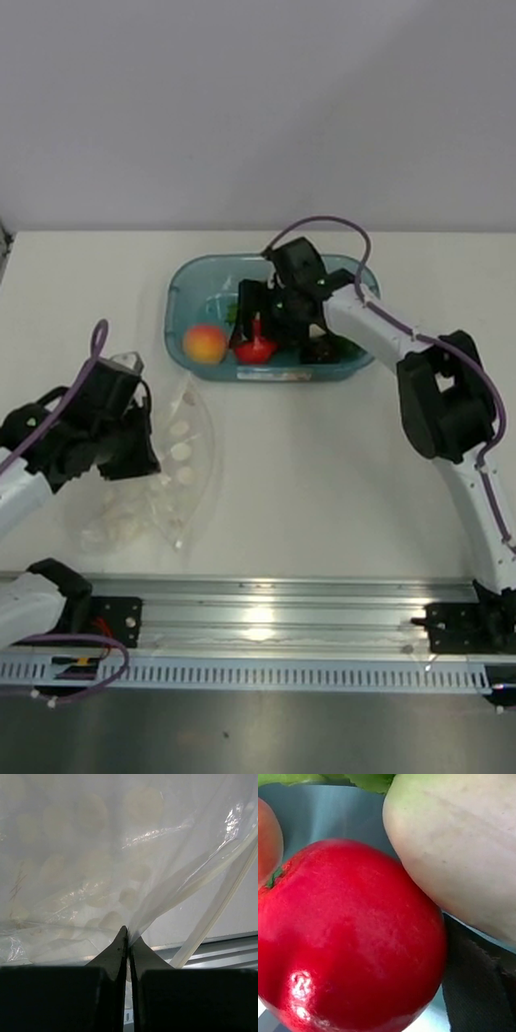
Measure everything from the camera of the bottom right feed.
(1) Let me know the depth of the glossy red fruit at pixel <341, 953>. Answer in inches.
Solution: 3.8in
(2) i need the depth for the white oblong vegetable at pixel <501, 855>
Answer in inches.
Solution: 3.4in
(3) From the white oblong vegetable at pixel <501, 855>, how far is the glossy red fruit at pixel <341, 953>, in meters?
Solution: 0.053m
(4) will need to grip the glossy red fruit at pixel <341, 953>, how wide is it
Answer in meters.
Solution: 0.067m
